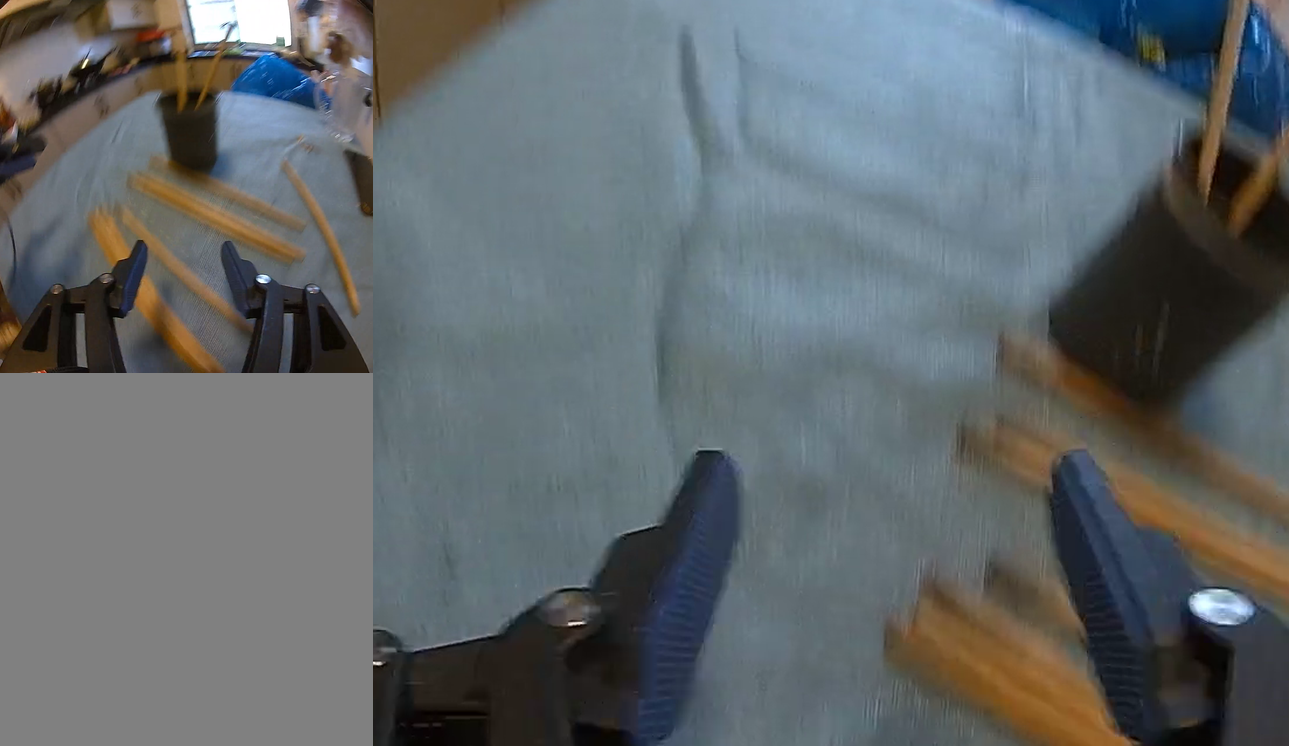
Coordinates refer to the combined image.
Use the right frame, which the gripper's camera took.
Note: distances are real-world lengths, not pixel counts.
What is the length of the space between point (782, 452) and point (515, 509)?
8.6cm

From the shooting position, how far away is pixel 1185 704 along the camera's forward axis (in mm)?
64

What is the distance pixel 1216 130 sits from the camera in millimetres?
236

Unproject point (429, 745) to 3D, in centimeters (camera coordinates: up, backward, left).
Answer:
(-4.9, -7.3, 5.2)

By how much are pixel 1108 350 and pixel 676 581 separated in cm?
22.6

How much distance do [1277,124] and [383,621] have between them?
81.4 centimetres

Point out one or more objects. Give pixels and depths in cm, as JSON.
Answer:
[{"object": "black cup", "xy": [1187, 297], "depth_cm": 24.1}, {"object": "pale blue cloth", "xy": [493, 321], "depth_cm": 22.0}]

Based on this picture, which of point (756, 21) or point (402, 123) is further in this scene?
point (756, 21)

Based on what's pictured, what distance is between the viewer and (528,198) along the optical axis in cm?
25.4

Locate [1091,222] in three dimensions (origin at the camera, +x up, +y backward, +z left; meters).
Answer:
(0.080, -0.365, -0.140)

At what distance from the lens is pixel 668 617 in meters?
0.090

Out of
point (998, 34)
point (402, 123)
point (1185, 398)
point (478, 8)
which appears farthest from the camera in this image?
point (478, 8)

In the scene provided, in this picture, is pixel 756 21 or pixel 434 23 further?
pixel 434 23

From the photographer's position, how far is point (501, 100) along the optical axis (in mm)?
279

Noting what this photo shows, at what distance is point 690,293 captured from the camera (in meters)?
0.255

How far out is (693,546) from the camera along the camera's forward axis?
0.347 feet

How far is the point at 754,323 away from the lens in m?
0.256

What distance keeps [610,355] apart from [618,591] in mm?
148
